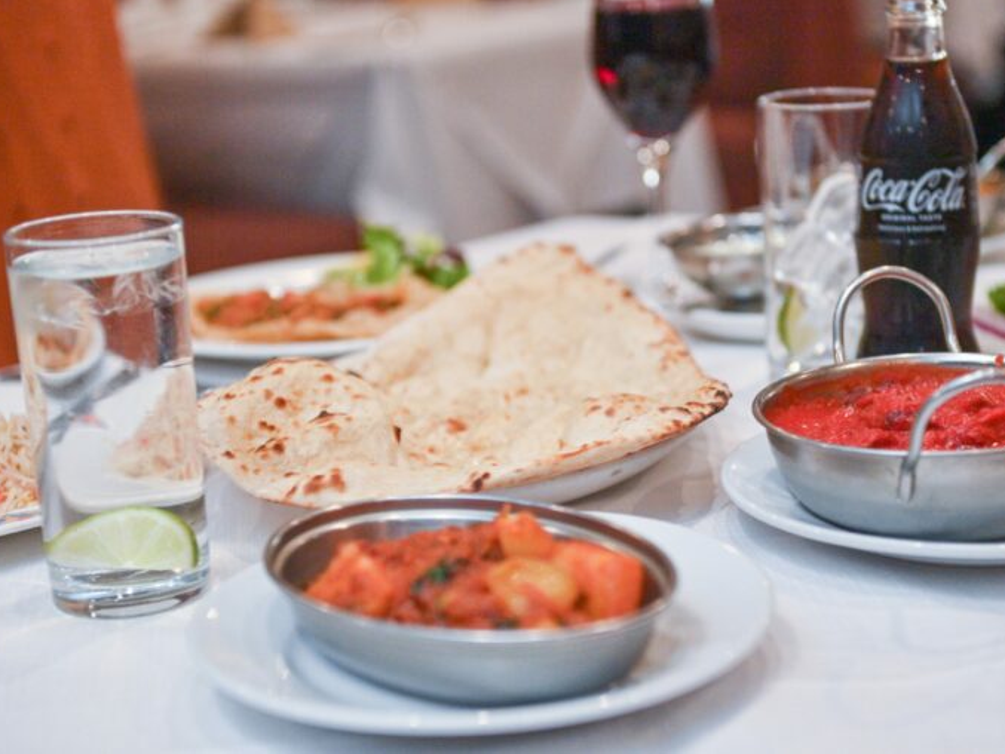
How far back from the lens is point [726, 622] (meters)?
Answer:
0.785 m.
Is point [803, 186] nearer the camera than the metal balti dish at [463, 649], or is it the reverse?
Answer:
The metal balti dish at [463, 649].
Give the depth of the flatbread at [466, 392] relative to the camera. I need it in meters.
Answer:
1.065 m.
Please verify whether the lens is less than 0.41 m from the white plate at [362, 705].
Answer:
No.
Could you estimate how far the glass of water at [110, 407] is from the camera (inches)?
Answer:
33.7 in.
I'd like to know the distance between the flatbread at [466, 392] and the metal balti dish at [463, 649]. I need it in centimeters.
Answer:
34.2 cm.
